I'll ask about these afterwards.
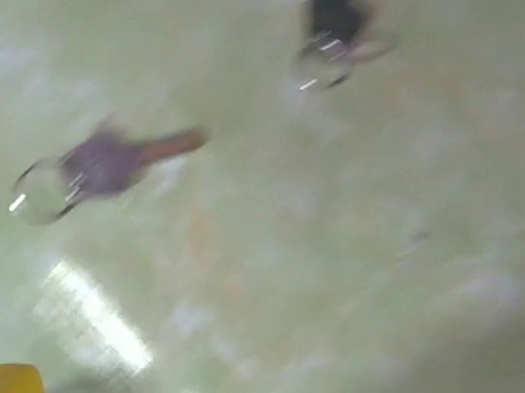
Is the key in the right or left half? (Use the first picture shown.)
left
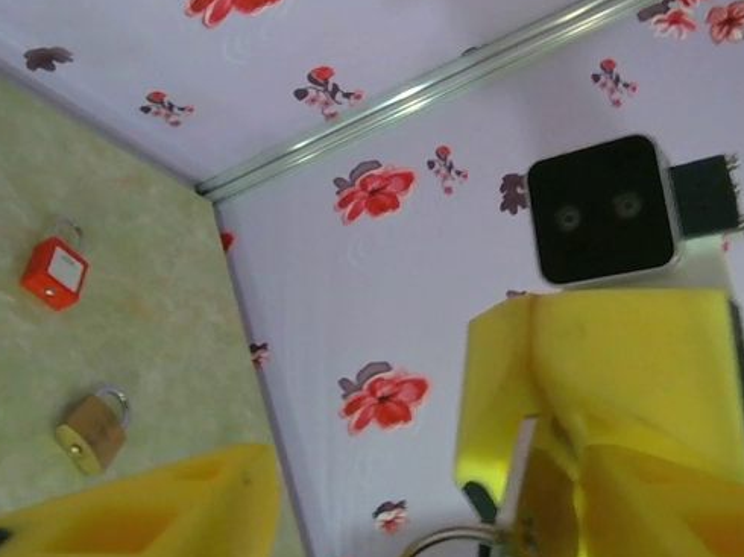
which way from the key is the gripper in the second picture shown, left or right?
left
